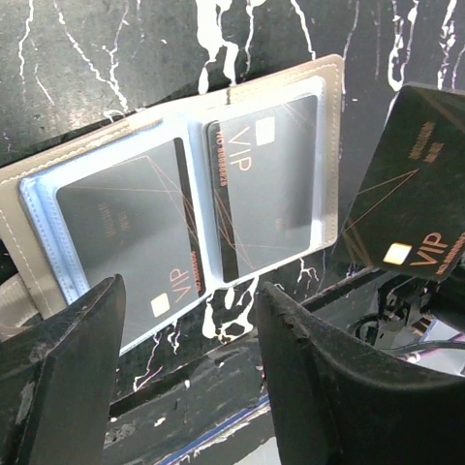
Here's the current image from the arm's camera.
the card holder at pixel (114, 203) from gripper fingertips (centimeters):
4.1
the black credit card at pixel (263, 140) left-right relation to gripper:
right
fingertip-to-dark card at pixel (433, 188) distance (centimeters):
10.8
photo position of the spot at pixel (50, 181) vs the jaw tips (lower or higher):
higher
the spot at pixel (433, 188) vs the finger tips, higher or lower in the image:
higher
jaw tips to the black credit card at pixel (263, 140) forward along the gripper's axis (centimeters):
6.6
